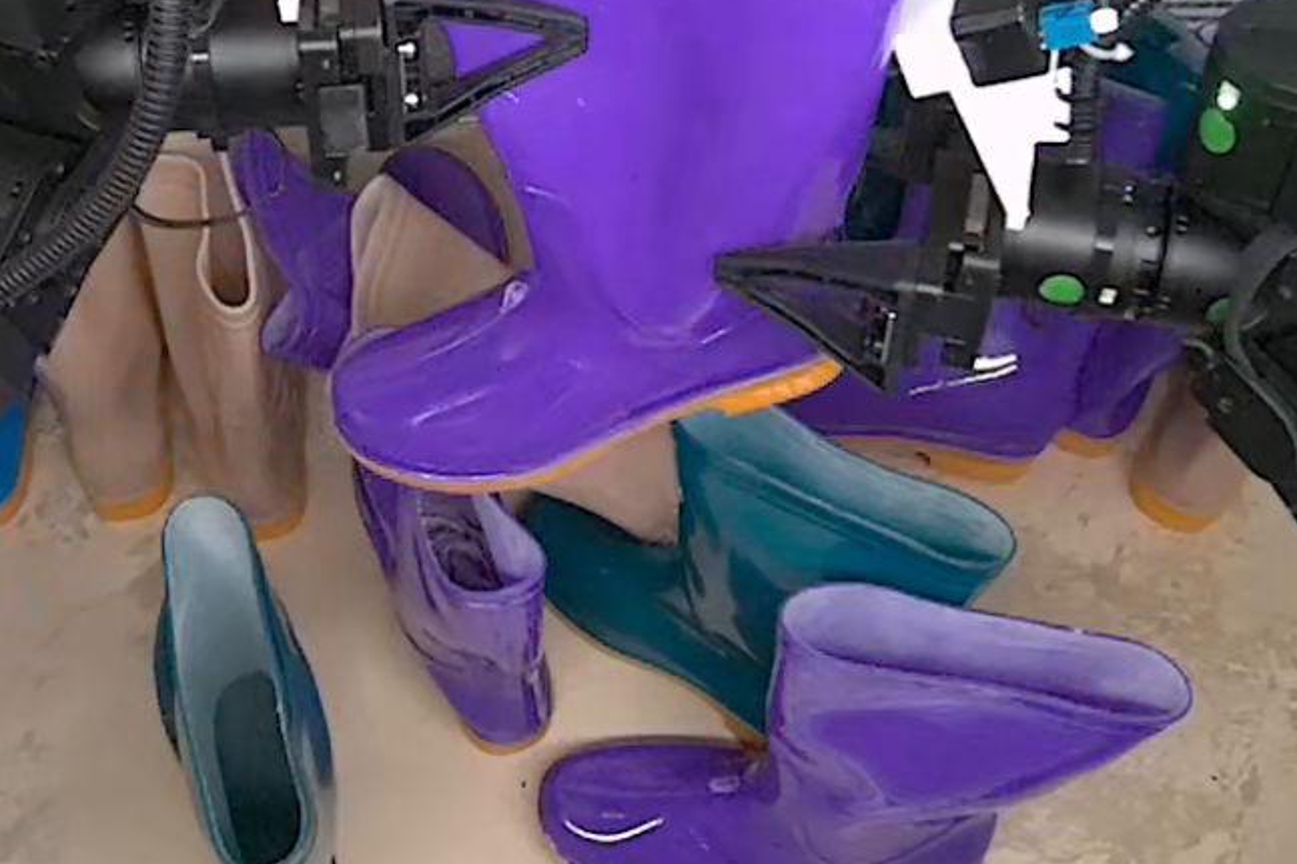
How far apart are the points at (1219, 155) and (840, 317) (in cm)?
14.3
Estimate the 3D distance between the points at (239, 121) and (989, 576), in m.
0.403
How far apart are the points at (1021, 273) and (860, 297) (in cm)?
6.6
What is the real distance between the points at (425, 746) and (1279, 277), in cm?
56.7
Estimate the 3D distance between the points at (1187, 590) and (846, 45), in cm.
62.7
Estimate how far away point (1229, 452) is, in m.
0.520
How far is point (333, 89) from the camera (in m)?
0.505
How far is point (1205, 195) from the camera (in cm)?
52.7
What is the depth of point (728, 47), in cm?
51.1
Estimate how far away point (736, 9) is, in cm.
50.3
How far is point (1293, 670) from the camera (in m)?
0.929
